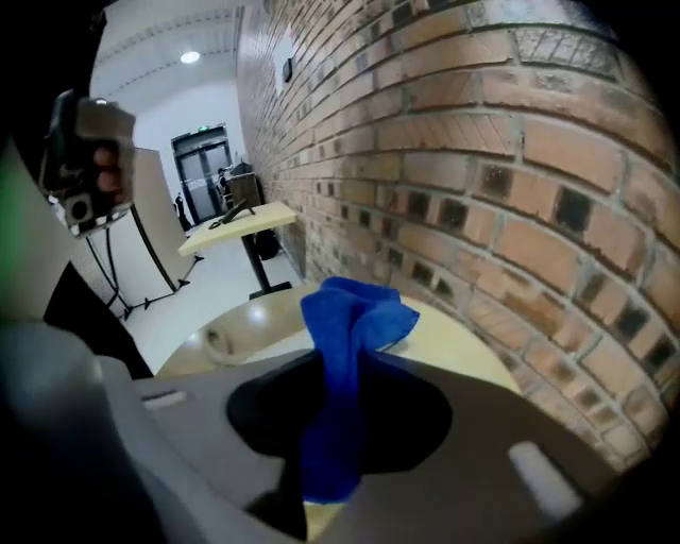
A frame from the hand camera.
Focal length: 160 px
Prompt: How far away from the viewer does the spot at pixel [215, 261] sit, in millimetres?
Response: ~2148mm

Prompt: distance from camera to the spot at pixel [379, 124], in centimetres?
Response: ~24.2cm

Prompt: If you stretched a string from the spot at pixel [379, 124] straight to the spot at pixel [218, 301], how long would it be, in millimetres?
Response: ~1946mm

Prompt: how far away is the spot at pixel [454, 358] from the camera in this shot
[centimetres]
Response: ~19.8cm

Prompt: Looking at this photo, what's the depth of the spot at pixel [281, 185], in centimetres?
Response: ~108.6cm

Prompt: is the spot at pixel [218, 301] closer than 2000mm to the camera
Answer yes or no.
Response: Yes

